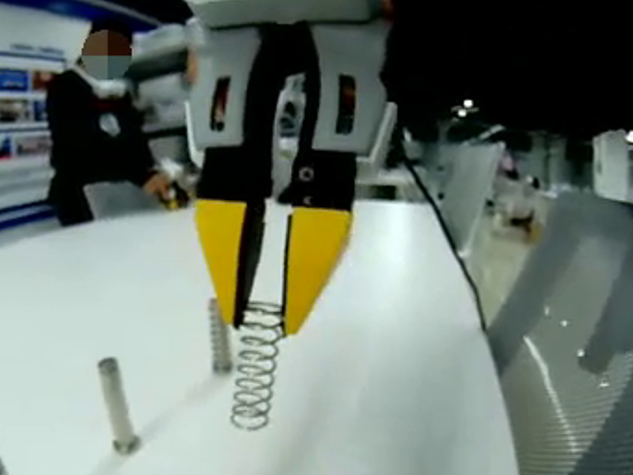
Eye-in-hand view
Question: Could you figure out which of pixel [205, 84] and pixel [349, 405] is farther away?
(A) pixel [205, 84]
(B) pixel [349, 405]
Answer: (B) pixel [349, 405]

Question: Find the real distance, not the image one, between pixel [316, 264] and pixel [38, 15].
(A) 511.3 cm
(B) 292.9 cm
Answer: (B) 292.9 cm

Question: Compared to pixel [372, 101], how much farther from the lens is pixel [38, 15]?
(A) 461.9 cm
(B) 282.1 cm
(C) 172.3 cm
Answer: (C) 172.3 cm

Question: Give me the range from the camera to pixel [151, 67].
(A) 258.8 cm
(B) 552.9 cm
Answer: (A) 258.8 cm

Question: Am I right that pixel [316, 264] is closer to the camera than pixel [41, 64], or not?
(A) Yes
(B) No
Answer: (A) Yes

